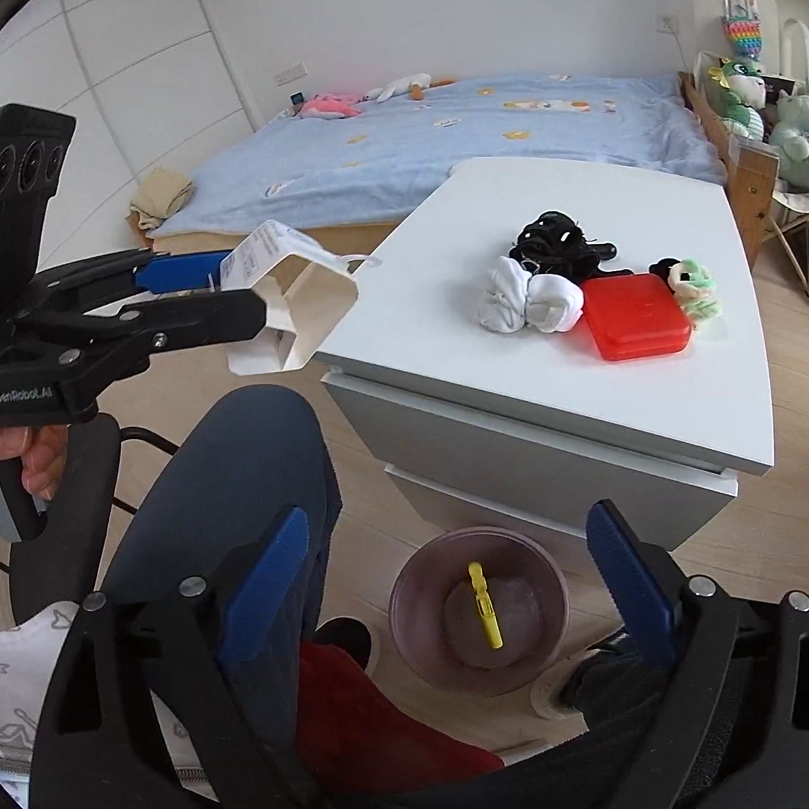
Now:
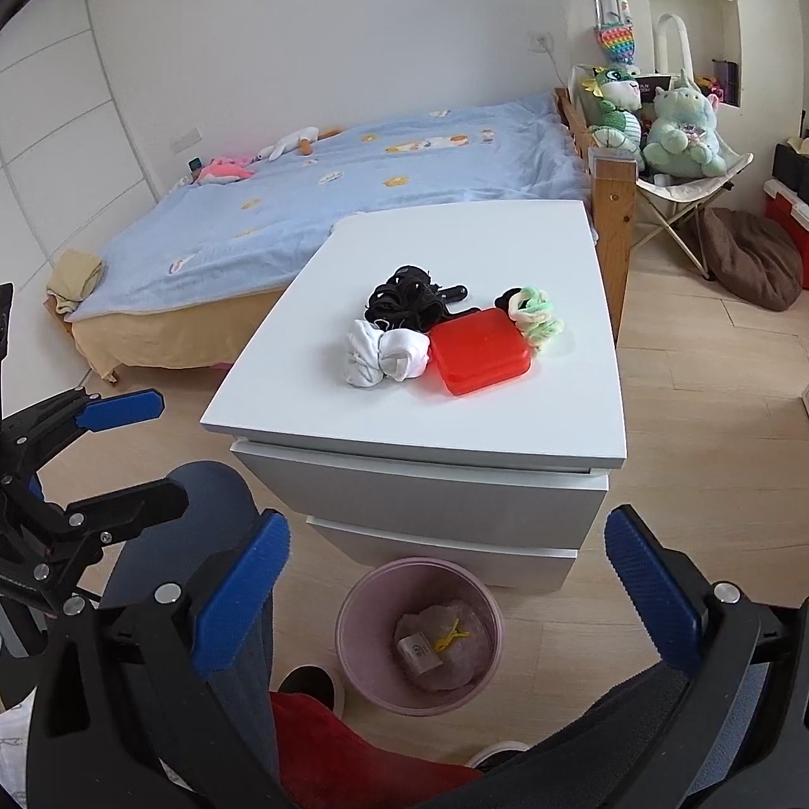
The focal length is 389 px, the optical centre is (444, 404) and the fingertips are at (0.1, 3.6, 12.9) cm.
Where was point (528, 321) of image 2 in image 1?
[691, 295]
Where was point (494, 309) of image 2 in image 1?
[649, 276]
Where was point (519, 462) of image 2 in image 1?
[654, 446]
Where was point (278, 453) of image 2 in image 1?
[377, 391]
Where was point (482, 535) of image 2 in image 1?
[575, 517]
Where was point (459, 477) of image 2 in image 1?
[582, 451]
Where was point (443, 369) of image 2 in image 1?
[597, 329]
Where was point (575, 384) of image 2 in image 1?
[728, 375]
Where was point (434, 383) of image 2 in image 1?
[581, 342]
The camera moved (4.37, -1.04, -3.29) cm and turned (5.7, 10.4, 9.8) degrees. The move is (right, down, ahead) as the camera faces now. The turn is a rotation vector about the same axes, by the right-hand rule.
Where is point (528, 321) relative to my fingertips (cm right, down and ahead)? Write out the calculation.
Same point in image 1: (691, 295)
Lens distortion: too large to triangulate
Depth by eye ≈ 26.2 cm
Right of the camera ≈ 5.9 cm
Down from the camera ≈ -5.7 cm
Offset = (right, down, depth) − fingertips = (5.9, -5.7, 26.2) − (0.1, 3.6, 12.9) = (5.8, -9.3, 13.3) cm
Would the fingertips close on that exact spot? no
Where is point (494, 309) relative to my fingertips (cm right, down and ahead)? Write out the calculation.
Same point in image 1: (649, 276)
Lens distortion: too large to triangulate
Depth by eye ≈ 29.1 cm
Right of the camera = (x − centre x) × depth ÷ focal length = (494 − 444) × 29.1 ÷ 389 = 3.7 cm
Down from the camera = (y − centre y) × depth ÷ focal length = (309 − 404) × 29.1 ÷ 389 = -7.1 cm
Offset = (right, down, depth) − fingertips = (3.7, -7.1, 29.1) − (0.1, 3.6, 12.9) = (3.6, -10.7, 16.2) cm
Would the fingertips close on that exact spot? no
